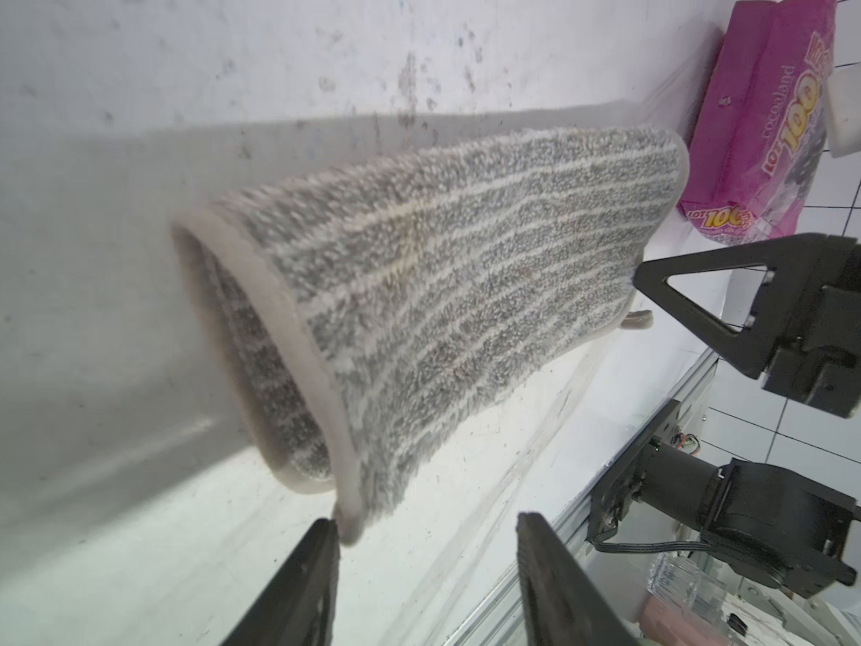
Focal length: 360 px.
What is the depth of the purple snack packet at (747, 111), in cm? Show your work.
Actual size ~ 9.4 cm
Opposite edges: (702, 98), (825, 135)
Apparent size = sqrt((825 - 702)**2 + (135 - 98)**2) = 128 px
Depth = focal length * actual size / apparent size = 360 * 9.4 / 128 = 26.4 cm
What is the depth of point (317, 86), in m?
0.096
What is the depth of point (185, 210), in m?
0.085
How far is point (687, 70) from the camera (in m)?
0.246
